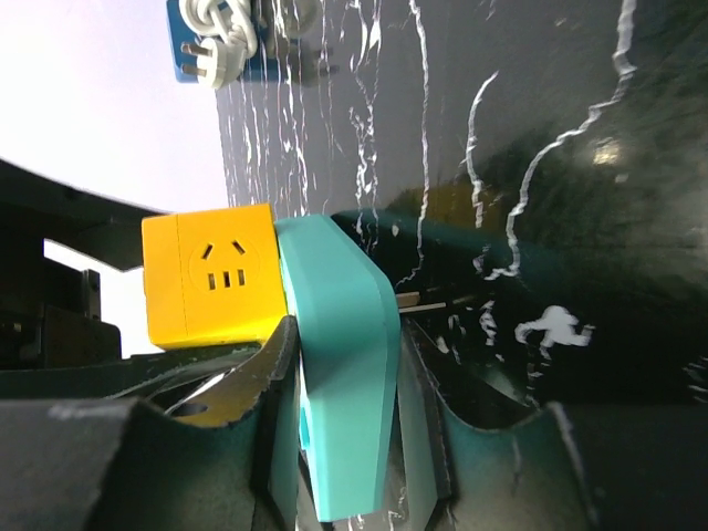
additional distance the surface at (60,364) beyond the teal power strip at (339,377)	2.2 inches
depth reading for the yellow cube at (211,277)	7.4 inches
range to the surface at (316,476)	6.9 inches
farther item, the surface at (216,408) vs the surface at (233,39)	the surface at (233,39)
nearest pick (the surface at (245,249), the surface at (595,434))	the surface at (595,434)
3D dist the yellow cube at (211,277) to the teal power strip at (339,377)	3.3 inches
